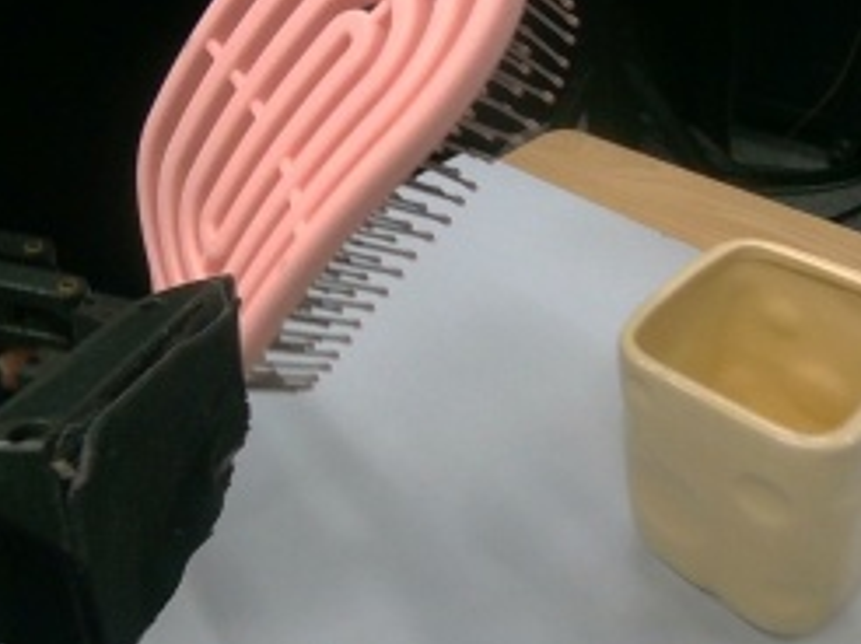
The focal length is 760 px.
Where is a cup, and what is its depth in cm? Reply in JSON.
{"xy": [764, 425], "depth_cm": 21.5}
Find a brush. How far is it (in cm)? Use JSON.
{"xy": [327, 120], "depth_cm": 14.0}
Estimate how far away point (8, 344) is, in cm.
19.7
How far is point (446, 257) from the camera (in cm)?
50.1
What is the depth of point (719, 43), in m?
1.451
